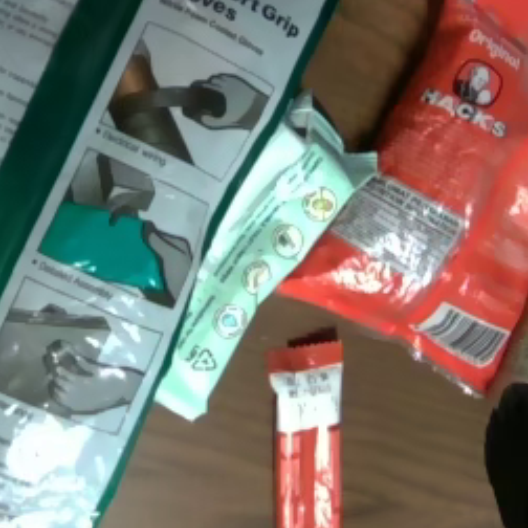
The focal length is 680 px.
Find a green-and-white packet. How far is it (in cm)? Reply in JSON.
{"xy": [306, 177], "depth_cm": 25.5}
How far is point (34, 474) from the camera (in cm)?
23.0
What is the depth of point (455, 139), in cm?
26.0
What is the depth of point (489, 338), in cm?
28.3
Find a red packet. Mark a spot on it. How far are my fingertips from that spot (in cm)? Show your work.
Where the fingertips would meet: pixel (190, 422), depth ≈ 9.5 cm
Red packet: pixel (302, 367), depth ≈ 28.4 cm
Forward = object depth − fingertip depth = 28.4 − 9.5 = 18.9 cm
Right of the fingertips ≈ 4.5 cm
Down from the fingertips ≈ 4.4 cm
Distance = √(forward² + right² + down²) = √(18.9² + 4.5² + 4.4²) = 19.9 cm
